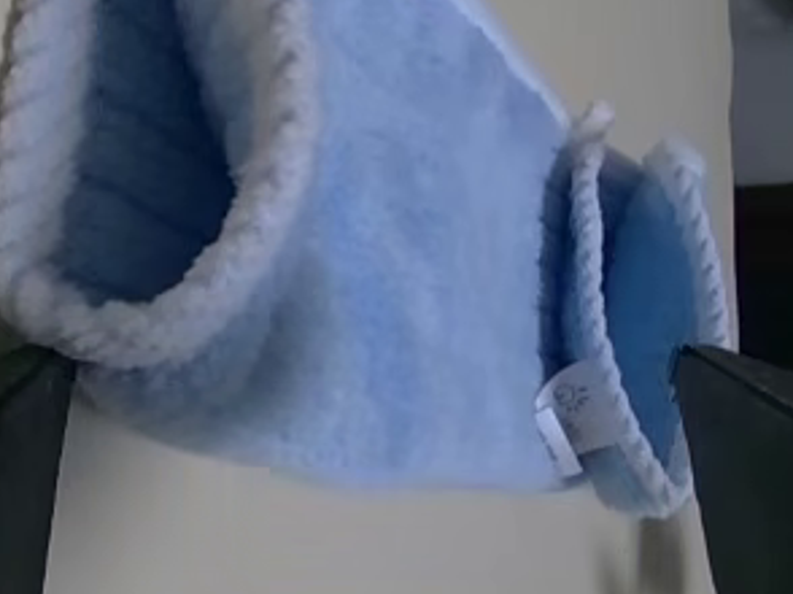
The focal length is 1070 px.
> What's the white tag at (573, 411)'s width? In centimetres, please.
2 centimetres
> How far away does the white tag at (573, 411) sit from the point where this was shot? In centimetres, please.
28 centimetres
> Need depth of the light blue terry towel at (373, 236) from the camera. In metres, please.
0.19 metres
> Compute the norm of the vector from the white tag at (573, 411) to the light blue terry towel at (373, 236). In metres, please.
0.12 metres
